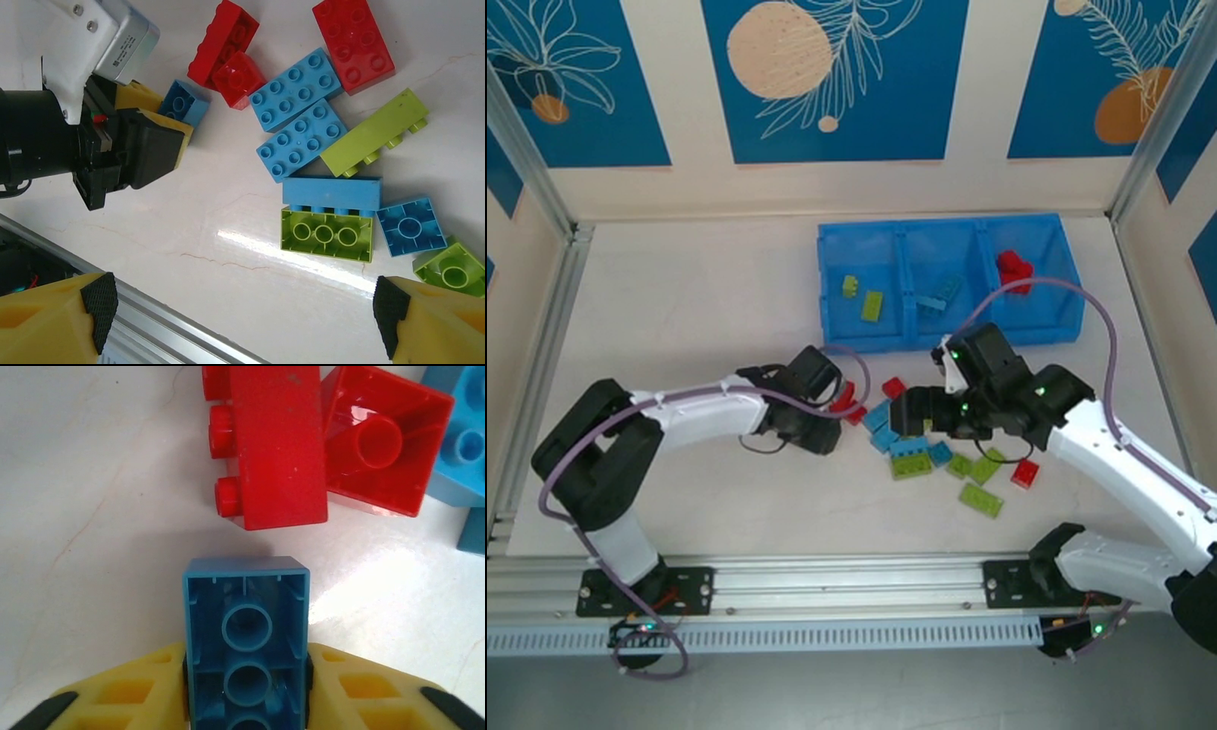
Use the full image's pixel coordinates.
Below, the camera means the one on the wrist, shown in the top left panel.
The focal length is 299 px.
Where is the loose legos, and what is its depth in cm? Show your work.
Pixel: (303, 148)
Edges: (267, 168), (336, 114)
Apparent size = √((336 − 267)² + (168 − 114)²) = 88 px
True size ≈ 6.3 cm
Depth = focal length × true size / apparent size = 299 × 6.3 / 88 = 21.4 cm
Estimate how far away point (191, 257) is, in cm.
29.5
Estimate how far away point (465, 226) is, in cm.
18.8
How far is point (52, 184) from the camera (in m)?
0.399
